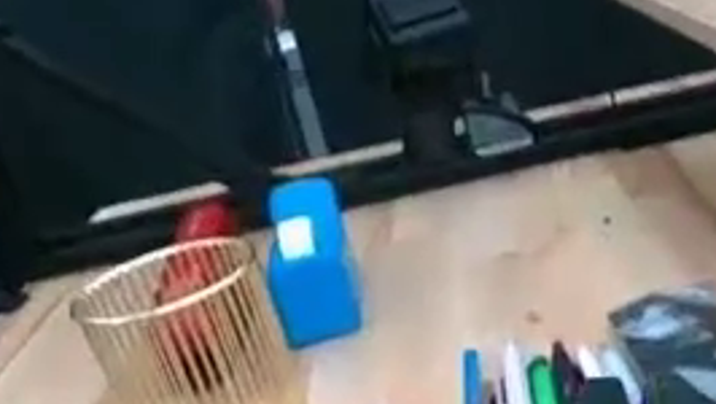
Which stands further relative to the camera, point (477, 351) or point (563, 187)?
point (563, 187)

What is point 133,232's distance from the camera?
32.37 inches

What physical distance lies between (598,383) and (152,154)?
150.6 cm

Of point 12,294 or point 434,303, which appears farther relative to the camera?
point 12,294

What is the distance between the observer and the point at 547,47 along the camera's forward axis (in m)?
1.467

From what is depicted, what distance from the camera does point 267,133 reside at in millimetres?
1580

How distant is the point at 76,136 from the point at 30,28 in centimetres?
17.9

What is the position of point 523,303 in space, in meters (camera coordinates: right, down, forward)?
(0.099, 0.060, 0.510)

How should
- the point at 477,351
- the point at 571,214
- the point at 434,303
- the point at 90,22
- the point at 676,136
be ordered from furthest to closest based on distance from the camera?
1. the point at 90,22
2. the point at 676,136
3. the point at 571,214
4. the point at 434,303
5. the point at 477,351

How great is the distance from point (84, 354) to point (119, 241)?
0.649 feet

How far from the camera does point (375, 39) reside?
0.710 meters

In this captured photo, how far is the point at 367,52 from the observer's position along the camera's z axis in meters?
0.732

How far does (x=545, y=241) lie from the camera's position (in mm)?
587

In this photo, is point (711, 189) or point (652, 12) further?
point (711, 189)

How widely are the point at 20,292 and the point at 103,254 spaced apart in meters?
0.070

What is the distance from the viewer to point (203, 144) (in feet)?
2.502

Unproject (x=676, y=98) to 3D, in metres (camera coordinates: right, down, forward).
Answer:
(0.293, -0.097, 0.774)

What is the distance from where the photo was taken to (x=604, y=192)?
64.4 cm

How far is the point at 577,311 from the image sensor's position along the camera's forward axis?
0.484 m

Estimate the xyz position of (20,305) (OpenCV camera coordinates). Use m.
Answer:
(-0.259, 0.084, 0.755)

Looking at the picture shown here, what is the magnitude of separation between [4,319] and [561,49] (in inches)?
39.99

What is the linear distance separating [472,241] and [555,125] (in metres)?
0.215

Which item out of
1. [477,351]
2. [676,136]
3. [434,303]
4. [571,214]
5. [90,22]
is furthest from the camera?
[90,22]
